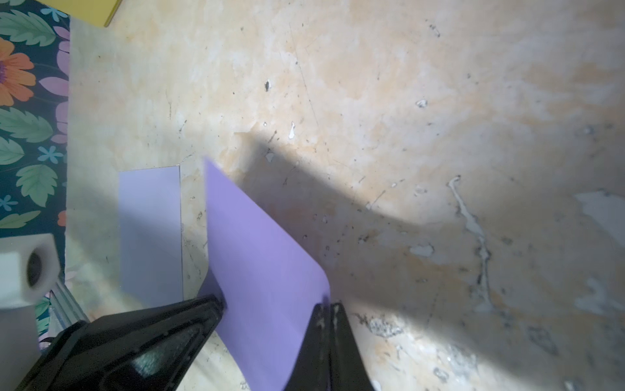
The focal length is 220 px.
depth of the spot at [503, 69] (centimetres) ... 9
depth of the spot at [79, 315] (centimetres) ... 37
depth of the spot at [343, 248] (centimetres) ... 13
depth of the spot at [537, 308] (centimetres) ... 9
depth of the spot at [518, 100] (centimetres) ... 9
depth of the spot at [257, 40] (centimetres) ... 16
